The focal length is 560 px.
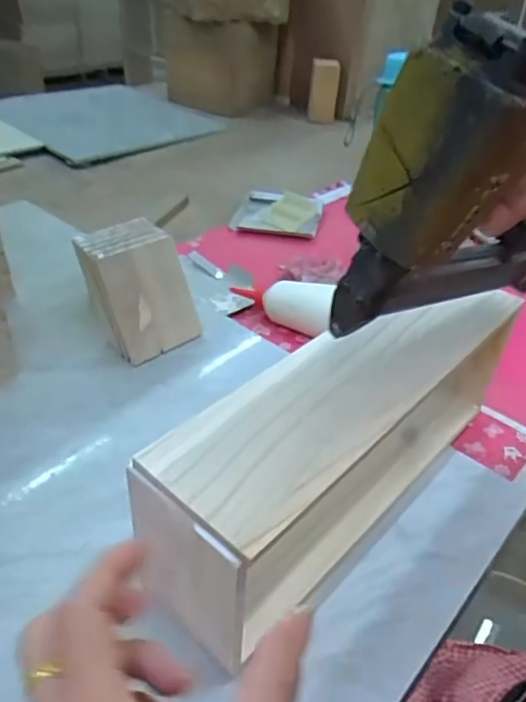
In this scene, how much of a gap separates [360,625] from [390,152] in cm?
29.4

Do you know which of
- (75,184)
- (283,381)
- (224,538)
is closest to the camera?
(224,538)

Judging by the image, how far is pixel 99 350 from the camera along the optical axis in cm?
58.3

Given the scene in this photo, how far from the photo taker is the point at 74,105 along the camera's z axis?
1248 millimetres

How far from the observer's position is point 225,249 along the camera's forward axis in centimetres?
85.0

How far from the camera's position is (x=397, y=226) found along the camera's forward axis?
265 millimetres

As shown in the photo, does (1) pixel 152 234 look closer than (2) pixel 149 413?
No

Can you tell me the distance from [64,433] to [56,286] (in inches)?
9.45

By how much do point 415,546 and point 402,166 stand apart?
0.952 feet

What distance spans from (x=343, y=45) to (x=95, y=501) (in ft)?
4.058

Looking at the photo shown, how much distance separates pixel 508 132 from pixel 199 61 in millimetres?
1435

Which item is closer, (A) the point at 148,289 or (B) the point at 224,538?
(B) the point at 224,538

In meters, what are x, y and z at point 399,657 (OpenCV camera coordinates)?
(0.087, 0.194, 0.357)

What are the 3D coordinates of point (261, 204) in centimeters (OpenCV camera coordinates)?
(-0.2, -25.0, 95.8)

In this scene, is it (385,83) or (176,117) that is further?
(176,117)

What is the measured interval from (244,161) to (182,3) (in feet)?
1.340

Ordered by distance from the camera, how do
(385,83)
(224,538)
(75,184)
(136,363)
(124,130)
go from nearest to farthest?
(224,538) → (136,363) → (385,83) → (75,184) → (124,130)

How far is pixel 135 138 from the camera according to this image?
4.034 feet

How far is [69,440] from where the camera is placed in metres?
0.485

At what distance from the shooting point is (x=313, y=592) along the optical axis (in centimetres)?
38.1

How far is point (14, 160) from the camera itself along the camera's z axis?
1.046 meters

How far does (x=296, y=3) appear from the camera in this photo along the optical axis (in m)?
1.135

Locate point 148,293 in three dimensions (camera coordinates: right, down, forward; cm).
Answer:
(-11.6, -5.8, 57.1)
